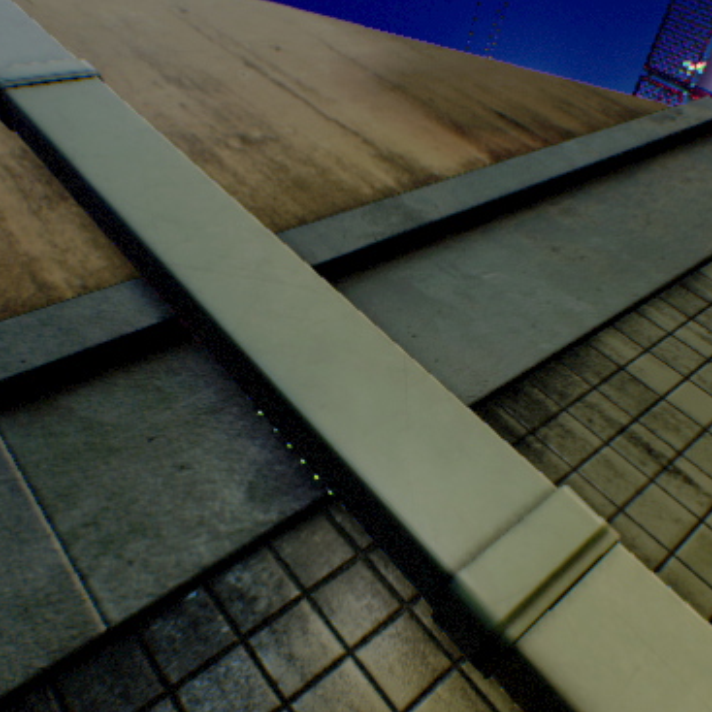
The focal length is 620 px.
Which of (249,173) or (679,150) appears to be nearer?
(249,173)

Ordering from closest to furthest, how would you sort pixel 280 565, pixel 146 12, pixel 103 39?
pixel 280 565 < pixel 103 39 < pixel 146 12

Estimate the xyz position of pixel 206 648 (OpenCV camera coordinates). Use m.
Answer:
(-0.26, 0.52, 1.11)

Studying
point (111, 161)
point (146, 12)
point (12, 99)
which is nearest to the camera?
point (111, 161)

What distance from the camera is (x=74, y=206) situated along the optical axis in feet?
6.70

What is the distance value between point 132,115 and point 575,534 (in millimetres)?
1759

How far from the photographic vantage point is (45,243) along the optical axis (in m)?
1.90

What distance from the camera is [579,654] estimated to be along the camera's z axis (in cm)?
90

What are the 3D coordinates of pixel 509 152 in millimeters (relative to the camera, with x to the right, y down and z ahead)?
(678, -888, 2677)

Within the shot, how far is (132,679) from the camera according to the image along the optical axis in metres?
1.07

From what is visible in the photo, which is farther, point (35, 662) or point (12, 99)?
point (12, 99)

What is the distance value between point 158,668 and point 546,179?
6.56ft

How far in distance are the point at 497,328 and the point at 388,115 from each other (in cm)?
147

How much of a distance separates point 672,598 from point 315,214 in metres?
1.61

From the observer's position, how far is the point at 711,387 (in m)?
1.72

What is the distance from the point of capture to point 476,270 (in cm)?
196

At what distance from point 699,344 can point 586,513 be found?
1.08 m

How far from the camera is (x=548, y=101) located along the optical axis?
3150 mm

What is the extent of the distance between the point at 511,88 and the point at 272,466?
2680 mm

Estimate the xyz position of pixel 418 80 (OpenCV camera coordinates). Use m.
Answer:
(0.33, -1.39, 3.14)

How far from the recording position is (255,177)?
229 centimetres

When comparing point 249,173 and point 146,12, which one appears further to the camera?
point 146,12

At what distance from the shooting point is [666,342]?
1.85 m
